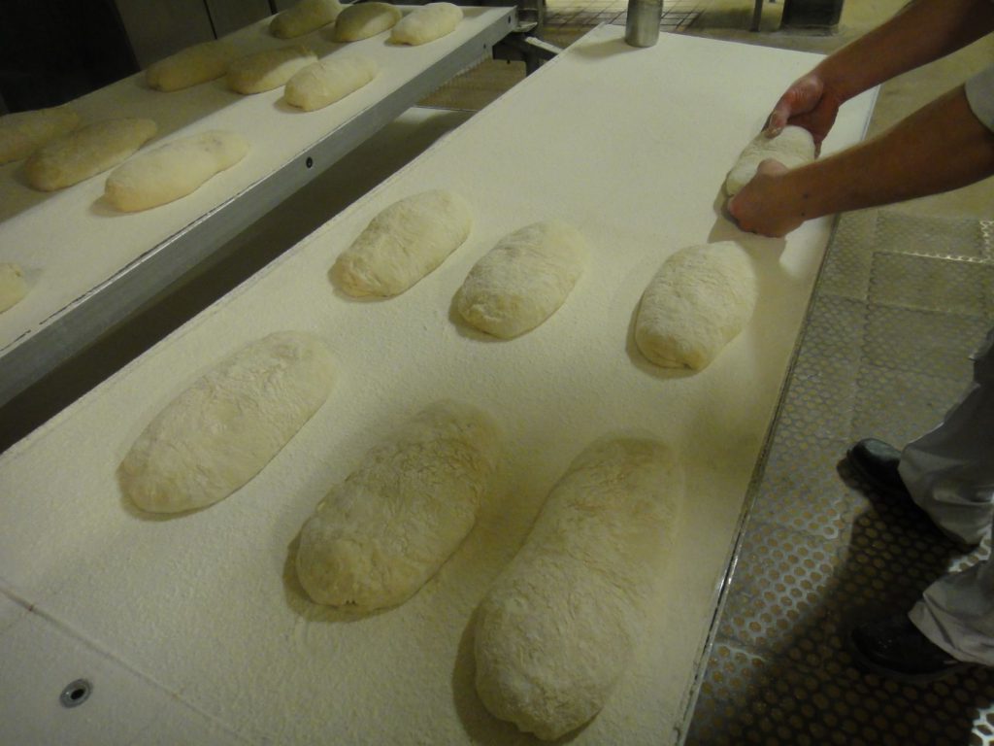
Of the black work shoe at (x=901, y=652) and the spot at pixel (x=937, y=149), the camera is closer to the spot at pixel (x=937, y=149).
Of the spot at pixel (x=486, y=156) and the spot at pixel (x=649, y=397), the camera is closer to the spot at pixel (x=649, y=397).
The depth at the spot at pixel (x=793, y=184) is 1.28 m.
The distance from the spot at pixel (x=486, y=156) to the black work shoe at (x=901, y=652) is 1.34 m.
